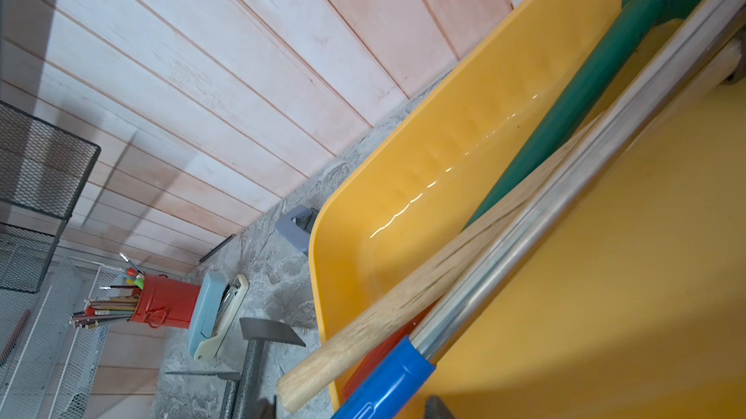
Would pulling the wooden handle @ <402, 299> toward the green handle @ <591, 84> mean dragging it to the left in the image? Return JSON. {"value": "no"}
A vertical line sweeps across the photo from right to left. Which does it reach last, the green handle @ <591, 84> or the wooden handle @ <402, 299>? Return JSON. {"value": "the wooden handle"}
